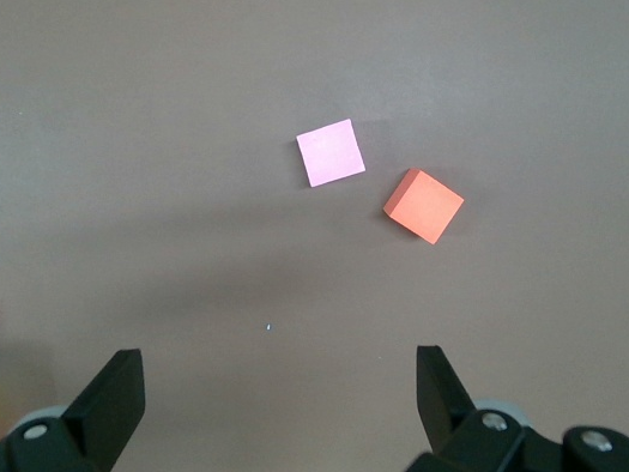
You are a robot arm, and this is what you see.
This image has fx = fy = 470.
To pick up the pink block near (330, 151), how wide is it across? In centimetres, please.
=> 6.2 centimetres
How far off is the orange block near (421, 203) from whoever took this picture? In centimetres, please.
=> 51.5 centimetres
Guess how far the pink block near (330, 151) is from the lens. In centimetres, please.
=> 51.5 centimetres
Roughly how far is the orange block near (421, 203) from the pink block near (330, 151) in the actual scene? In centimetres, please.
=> 11.6 centimetres
